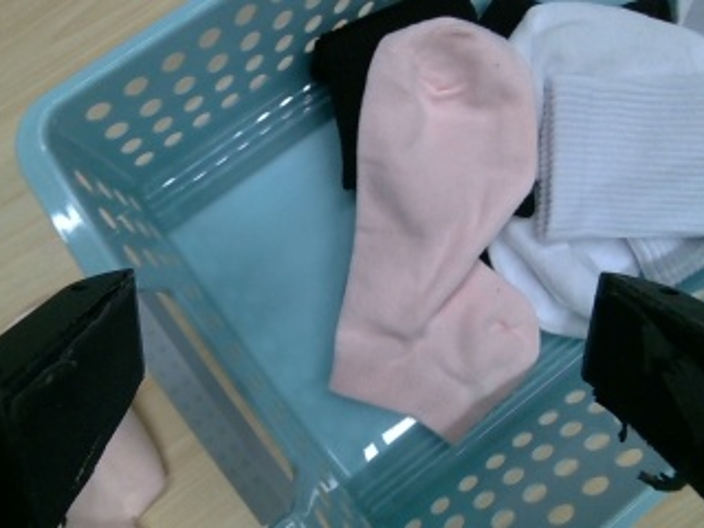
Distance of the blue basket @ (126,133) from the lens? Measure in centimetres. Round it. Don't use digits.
seventeen centimetres

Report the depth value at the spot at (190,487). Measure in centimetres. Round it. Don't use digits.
twenty-one centimetres

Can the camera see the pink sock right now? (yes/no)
yes

